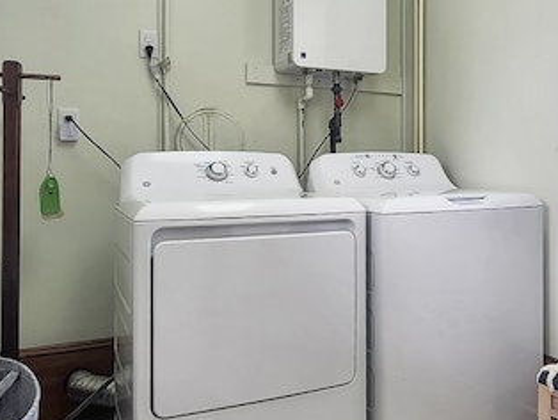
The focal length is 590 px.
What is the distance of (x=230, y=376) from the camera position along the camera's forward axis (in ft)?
5.41

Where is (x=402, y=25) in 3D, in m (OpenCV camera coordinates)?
(0.61, -0.91, 2.79)

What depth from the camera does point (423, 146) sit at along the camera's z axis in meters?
2.70

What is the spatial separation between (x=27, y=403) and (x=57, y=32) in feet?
4.57

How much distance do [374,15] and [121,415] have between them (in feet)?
5.77

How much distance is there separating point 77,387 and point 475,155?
176cm

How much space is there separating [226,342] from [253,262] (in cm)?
22

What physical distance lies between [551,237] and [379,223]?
707 mm

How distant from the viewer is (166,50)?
2.45 metres

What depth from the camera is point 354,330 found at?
1.76 meters

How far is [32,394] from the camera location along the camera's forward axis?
1.50m

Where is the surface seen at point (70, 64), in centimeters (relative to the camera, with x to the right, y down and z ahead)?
(-76, -55, 236)

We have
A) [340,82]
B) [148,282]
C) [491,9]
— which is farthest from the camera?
[340,82]

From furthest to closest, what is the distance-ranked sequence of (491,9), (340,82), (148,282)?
(340,82)
(491,9)
(148,282)

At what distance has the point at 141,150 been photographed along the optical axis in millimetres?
2454

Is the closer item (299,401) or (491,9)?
(299,401)

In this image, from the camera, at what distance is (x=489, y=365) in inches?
74.1

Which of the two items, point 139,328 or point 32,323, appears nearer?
point 139,328

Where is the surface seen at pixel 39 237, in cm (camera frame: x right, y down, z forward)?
(-85, 9, 239)

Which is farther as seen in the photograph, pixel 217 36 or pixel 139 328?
pixel 217 36

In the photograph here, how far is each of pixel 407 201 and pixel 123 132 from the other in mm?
1223

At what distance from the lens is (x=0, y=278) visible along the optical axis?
2114 mm

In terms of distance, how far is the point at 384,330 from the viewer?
5.80 feet
